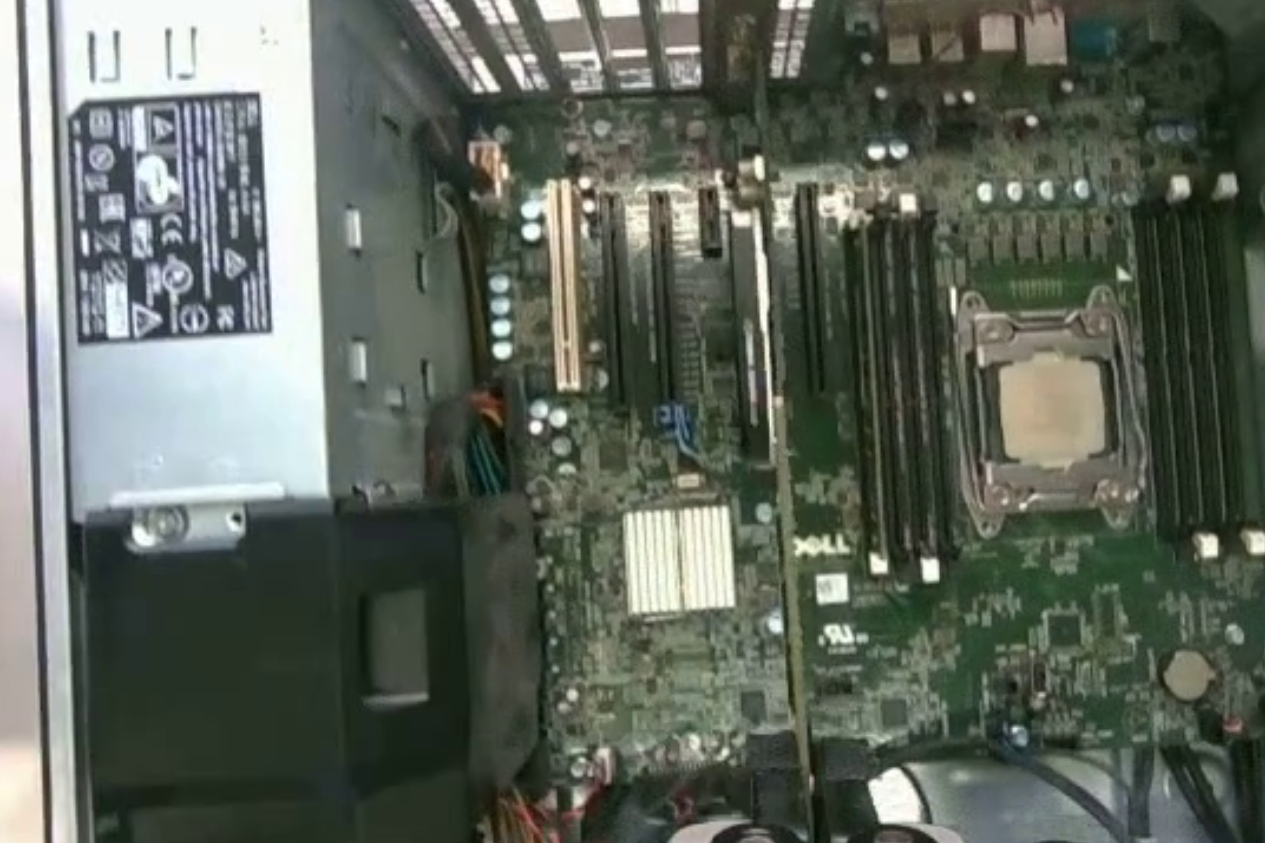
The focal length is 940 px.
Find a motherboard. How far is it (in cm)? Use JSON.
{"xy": [874, 350], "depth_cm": 39.0}
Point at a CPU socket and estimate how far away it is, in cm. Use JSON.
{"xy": [1051, 433], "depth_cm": 38.6}
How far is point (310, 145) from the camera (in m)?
0.244
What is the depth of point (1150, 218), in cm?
39.4
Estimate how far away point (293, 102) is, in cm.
24.4
